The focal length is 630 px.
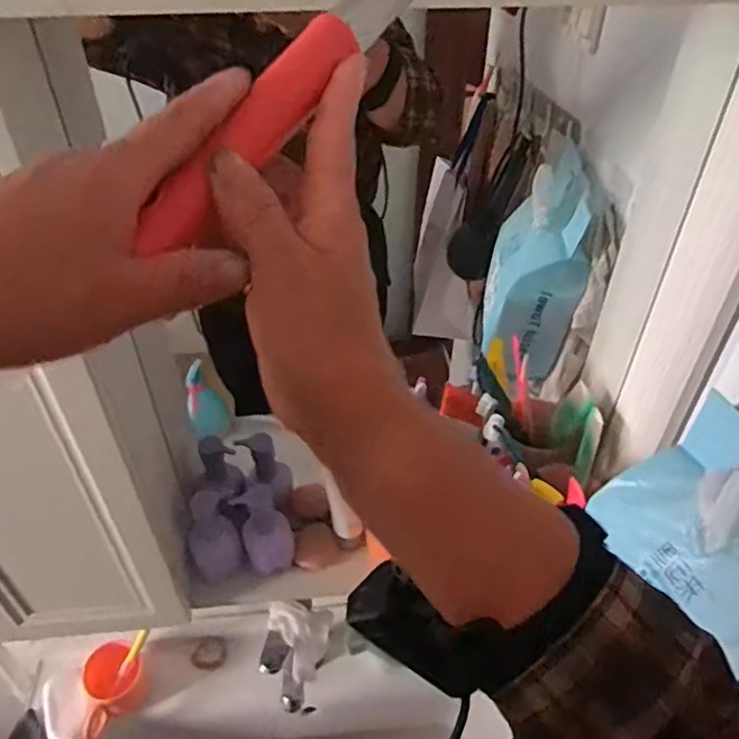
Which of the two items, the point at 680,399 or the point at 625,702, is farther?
the point at 680,399

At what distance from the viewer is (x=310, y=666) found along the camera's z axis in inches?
32.47

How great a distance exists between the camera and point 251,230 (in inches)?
8.72

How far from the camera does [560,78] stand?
34.04 inches

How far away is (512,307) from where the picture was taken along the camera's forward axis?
806 millimetres

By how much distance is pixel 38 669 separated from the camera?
953 millimetres

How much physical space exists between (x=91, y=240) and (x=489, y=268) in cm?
81.0

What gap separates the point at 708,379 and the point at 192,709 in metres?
0.838

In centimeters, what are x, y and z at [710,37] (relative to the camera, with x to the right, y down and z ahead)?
(27.7, -27.0, 51.6)

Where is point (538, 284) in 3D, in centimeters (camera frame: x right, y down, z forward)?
(20.9, -10.5, 78.4)

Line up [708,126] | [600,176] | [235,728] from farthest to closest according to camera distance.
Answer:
[235,728] > [600,176] > [708,126]

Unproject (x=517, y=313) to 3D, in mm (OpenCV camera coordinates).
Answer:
(189, -71, 812)

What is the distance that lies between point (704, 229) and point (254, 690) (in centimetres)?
86.7

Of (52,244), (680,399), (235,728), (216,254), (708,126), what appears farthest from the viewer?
(235,728)

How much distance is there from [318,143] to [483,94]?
3.427 feet

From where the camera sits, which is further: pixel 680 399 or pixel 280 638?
pixel 280 638

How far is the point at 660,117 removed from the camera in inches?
23.68

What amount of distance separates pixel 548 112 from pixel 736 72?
46.2 centimetres

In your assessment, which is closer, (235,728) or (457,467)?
(457,467)

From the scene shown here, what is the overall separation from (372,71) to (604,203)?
321 mm

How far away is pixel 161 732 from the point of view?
92.2 centimetres

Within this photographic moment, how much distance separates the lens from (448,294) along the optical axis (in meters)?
1.150

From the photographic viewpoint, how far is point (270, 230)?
22.0cm
